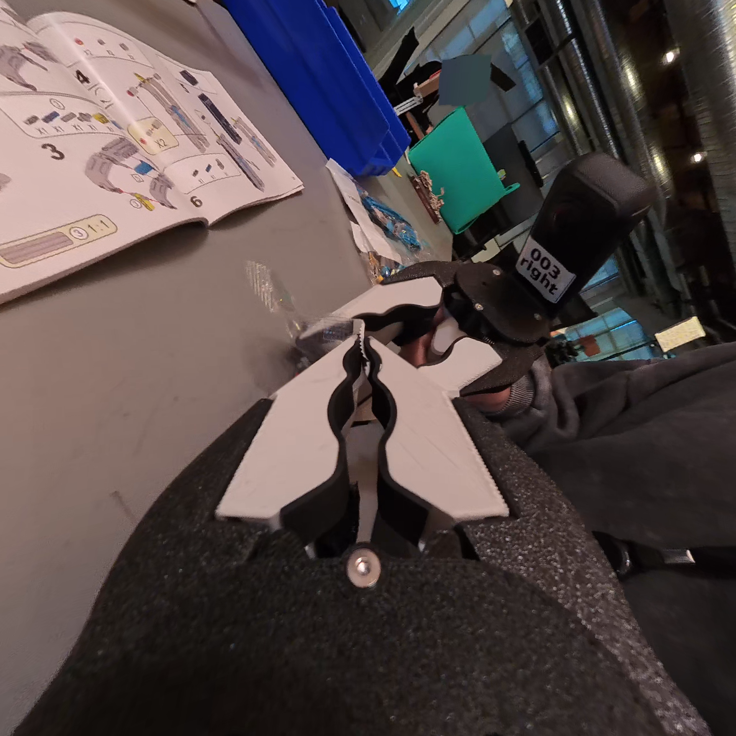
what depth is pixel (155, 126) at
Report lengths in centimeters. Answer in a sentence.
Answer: Pixel (155, 126) sits 20.2 cm from the camera.
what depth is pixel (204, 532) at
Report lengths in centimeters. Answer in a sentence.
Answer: Pixel (204, 532) sits 6.0 cm from the camera.
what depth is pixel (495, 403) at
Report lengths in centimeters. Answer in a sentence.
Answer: Pixel (495, 403) sits 25.6 cm from the camera.
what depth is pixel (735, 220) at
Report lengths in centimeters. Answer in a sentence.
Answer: Pixel (735, 220) sits 289.8 cm from the camera.
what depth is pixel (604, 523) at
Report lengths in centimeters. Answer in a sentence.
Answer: Pixel (604, 523) sits 24.3 cm from the camera.
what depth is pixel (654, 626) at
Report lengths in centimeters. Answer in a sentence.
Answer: Pixel (654, 626) sits 19.0 cm from the camera.
